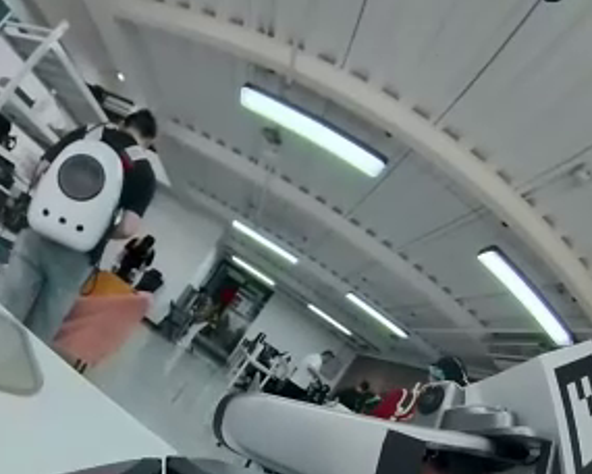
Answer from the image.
1. how far away is the point at (x=277, y=204) from the camera in this shot
Its depth is about 4.32 m.
2. how far away is the point at (x=399, y=217) from the camera in this shot
Its depth is about 3.40 m.
3. how far away is the point at (x=368, y=186) from the camera in this shot
Its depth is about 3.25 m.
4. how far away is the point at (x=308, y=73) from the camera in this shot
Its depth is about 2.15 m.
5. how far away is the point at (x=115, y=9) from the camera in this shot
Its depth is about 2.15 m.
6. how far away is the point at (x=79, y=450) from the camera in this shot
Its depth is about 0.27 m.
